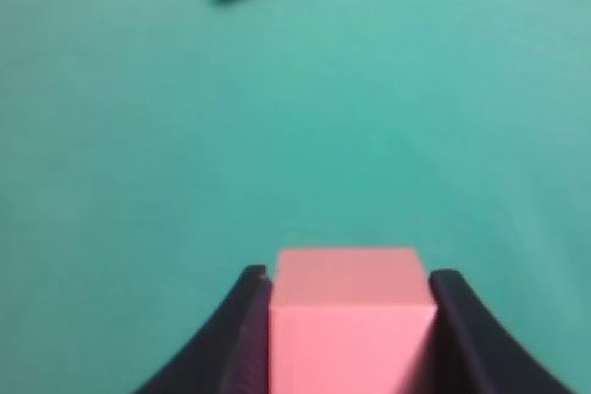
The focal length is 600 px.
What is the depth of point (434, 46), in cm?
24.7
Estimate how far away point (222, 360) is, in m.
0.080
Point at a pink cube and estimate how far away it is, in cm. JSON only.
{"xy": [353, 310], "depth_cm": 10.0}
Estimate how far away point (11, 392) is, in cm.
28.1
